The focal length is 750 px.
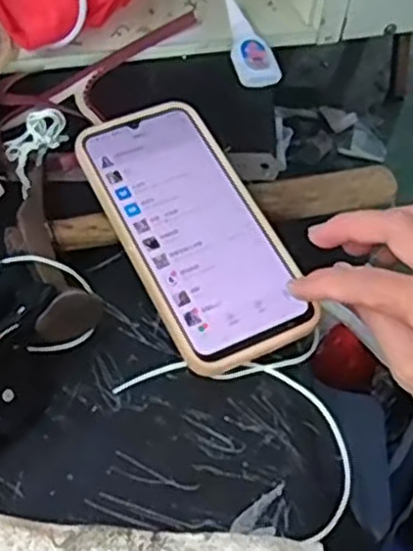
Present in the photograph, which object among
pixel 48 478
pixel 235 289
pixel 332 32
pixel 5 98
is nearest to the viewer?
pixel 48 478

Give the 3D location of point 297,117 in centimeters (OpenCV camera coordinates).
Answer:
(20.0, -34.9, 165.2)

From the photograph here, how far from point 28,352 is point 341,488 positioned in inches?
6.49

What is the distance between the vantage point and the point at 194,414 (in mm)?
371

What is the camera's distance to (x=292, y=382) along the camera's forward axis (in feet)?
1.27

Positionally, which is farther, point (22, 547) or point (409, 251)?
point (409, 251)

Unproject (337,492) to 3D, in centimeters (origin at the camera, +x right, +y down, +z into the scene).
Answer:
(6.0, 10.1, 36.3)

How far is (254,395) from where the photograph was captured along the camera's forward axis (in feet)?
1.25

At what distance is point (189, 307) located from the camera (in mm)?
389

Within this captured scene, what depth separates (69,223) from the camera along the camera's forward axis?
41.8 cm

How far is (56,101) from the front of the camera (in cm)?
51.0

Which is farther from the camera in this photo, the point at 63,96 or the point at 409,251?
the point at 63,96

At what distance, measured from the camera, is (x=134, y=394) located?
0.37m

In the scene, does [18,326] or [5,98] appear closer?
[18,326]

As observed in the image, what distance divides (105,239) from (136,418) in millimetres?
107

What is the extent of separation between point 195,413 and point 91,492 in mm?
63

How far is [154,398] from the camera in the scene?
374 millimetres

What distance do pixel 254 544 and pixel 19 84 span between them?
1.158ft

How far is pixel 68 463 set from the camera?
1.145ft

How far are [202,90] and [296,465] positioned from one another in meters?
0.28

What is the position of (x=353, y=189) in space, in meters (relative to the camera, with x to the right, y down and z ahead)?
(0.090, -0.053, 0.462)

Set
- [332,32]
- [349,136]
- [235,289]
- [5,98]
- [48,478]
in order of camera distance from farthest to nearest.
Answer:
1. [349,136]
2. [332,32]
3. [5,98]
4. [235,289]
5. [48,478]

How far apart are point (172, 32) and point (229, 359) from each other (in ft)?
0.97
